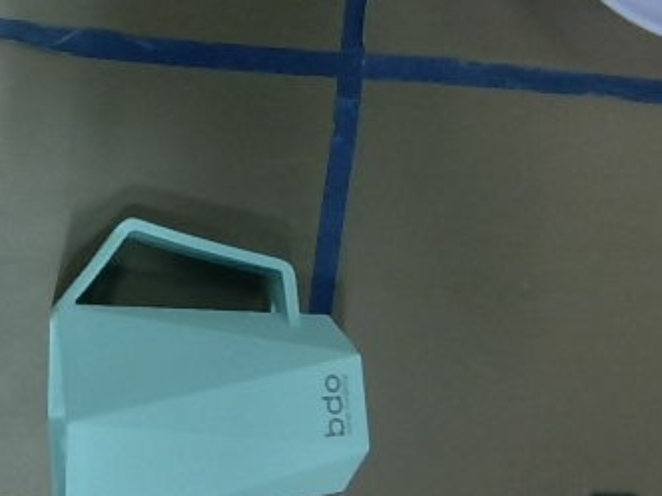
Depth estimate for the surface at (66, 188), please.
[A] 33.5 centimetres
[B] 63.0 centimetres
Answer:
A
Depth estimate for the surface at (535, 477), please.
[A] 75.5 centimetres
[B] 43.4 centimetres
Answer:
B
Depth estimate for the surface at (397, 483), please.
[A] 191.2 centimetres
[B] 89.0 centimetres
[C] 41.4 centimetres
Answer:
C
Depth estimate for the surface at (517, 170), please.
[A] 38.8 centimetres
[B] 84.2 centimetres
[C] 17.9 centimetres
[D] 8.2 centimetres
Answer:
A
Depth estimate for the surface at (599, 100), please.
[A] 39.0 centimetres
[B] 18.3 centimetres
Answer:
A
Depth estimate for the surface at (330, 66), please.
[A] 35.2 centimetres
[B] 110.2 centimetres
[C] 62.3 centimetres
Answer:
A
